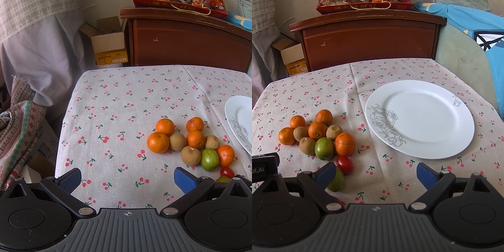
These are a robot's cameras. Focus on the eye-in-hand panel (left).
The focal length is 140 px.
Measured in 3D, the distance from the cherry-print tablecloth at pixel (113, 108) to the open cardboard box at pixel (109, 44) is 0.339 m.
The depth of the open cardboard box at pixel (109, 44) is 0.475 m.
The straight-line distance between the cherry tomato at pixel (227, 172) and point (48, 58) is 0.559 m.
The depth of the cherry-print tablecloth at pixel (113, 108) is 0.273 m.
